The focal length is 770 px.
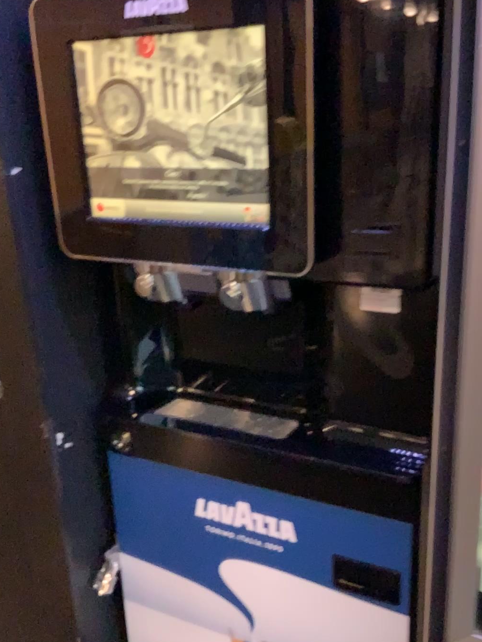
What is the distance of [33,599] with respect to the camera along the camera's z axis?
165 centimetres

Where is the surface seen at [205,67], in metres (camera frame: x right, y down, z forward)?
(-0.05, -0.38, 1.16)

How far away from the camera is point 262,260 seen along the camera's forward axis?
1185 mm

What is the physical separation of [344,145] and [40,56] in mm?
515

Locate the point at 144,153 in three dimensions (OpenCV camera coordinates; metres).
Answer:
(-0.16, -0.27, 1.25)

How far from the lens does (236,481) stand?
140 centimetres

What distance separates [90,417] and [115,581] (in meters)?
0.42

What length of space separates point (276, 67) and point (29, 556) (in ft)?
3.68

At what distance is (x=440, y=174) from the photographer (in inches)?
45.5

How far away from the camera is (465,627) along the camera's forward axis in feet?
3.95

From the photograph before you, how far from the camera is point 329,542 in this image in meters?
1.34

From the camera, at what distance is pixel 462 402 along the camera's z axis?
1.23 metres

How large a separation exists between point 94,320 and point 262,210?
18.6 inches

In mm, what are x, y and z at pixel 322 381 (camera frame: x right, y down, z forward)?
(143, 106, 1345)

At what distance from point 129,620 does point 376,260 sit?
1.02 metres

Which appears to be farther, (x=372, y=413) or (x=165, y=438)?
(x=165, y=438)

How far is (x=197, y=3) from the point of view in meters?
1.10

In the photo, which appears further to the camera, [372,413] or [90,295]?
[90,295]

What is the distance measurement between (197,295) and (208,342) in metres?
0.16

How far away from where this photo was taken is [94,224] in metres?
1.32
